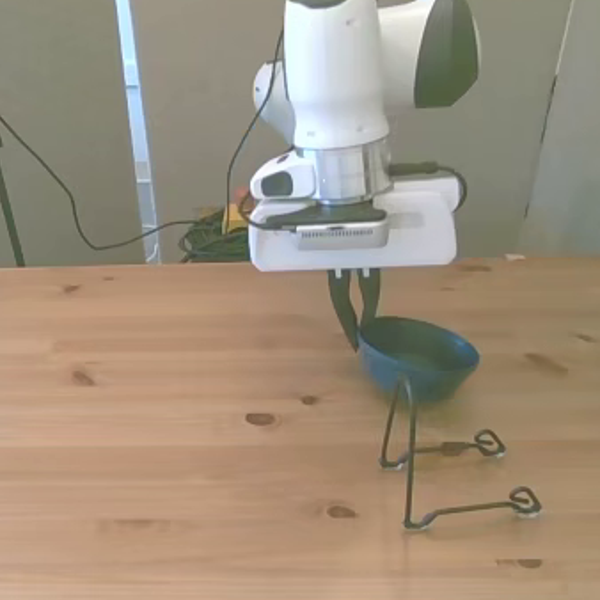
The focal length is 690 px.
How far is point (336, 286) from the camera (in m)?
0.697
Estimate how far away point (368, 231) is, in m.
0.653
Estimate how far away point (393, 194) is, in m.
0.630
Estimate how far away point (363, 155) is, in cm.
60.3
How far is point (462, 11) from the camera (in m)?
0.624
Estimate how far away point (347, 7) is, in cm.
55.7
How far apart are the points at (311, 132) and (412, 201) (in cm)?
11.2
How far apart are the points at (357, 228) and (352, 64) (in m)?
0.153
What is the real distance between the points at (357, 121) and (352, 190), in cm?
6.0
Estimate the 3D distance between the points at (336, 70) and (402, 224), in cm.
15.6
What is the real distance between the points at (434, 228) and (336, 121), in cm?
13.5
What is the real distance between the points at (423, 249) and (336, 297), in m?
0.102
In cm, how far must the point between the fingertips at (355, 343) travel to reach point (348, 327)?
2.7
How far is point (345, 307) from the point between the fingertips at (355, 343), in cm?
4.9
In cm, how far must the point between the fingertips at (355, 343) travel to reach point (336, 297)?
6.2
